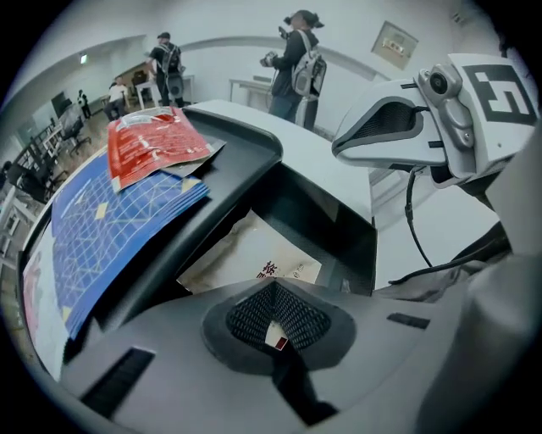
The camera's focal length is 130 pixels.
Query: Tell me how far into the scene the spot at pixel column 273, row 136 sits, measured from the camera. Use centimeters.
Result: 9.7 cm
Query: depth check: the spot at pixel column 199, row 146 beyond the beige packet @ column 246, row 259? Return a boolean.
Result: false
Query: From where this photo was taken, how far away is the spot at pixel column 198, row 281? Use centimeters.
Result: 8.3 cm
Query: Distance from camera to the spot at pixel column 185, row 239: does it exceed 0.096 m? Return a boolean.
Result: false
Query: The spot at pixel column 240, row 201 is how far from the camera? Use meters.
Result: 0.076 m
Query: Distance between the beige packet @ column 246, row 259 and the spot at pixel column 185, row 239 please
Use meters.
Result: 0.058 m
